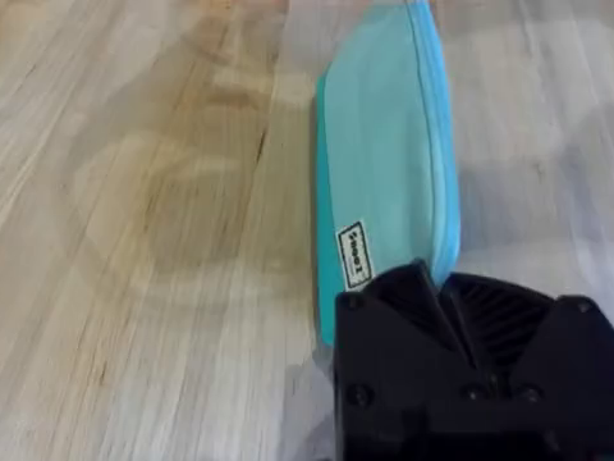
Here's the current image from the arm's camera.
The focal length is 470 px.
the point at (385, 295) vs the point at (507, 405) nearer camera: The point at (507, 405)
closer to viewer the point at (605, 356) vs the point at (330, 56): The point at (605, 356)
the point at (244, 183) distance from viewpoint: 0.31 metres
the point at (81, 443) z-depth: 0.23 metres
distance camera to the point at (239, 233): 0.29 metres
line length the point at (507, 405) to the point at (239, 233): 0.22 metres
